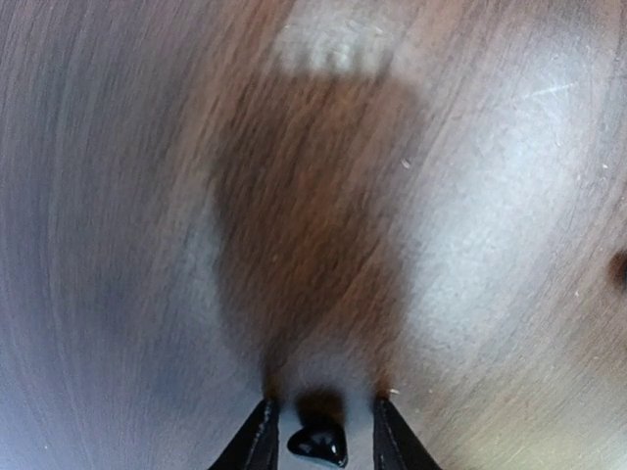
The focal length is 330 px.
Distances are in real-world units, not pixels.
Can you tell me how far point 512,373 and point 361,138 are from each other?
0.083 meters

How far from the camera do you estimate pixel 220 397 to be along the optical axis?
0.092 m

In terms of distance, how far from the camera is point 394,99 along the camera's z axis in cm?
5.8

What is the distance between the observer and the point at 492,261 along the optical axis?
0.070 m

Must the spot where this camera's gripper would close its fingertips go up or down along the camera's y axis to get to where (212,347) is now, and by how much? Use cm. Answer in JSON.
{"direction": "up", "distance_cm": 2.5}

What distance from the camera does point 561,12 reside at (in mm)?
46

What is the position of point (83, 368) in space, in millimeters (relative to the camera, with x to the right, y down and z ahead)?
(-88, 45, 94)

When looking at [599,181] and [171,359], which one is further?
[171,359]

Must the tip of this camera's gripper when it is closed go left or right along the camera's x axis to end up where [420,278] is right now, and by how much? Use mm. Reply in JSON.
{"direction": "right", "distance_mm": 21}

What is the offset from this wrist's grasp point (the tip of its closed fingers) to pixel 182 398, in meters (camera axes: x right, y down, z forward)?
(-0.047, -0.003, 0.001)

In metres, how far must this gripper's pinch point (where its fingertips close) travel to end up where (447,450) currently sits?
0.054

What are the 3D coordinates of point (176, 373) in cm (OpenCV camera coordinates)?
(-4.5, 3.9, 8.9)

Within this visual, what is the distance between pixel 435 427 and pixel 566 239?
73 millimetres

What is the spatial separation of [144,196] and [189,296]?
27 mm

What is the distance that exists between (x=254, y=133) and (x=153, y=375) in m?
0.081

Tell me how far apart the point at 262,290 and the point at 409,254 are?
3.4 centimetres

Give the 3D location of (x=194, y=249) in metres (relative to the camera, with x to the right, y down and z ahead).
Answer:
(-0.029, 0.001, 0.072)

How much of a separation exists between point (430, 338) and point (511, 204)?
0.039 metres

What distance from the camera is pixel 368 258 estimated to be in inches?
2.80

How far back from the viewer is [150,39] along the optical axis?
2.08 inches

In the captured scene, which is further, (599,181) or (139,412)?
(139,412)

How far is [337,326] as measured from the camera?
7.9 cm

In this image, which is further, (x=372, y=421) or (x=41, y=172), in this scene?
(x=372, y=421)

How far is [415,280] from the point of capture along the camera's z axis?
7.3 centimetres

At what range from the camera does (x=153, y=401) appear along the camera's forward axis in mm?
97
